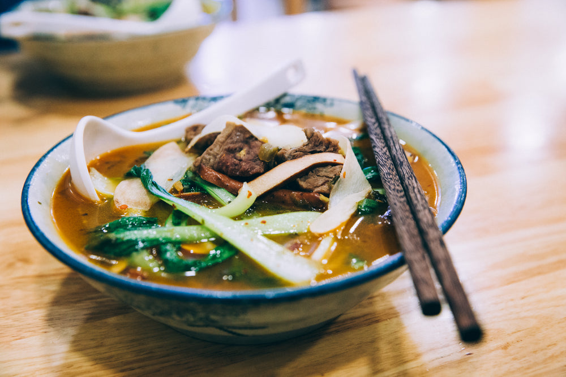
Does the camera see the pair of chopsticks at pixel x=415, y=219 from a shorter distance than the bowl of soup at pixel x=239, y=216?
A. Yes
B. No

A.

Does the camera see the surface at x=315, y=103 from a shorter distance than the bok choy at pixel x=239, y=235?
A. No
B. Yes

A.

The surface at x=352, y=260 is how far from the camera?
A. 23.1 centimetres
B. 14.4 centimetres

A.

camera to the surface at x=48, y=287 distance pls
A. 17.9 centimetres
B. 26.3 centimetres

B.

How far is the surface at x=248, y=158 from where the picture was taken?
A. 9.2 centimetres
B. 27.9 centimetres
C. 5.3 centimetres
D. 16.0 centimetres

B.

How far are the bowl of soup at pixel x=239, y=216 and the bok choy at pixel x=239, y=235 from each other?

2.4 centimetres.

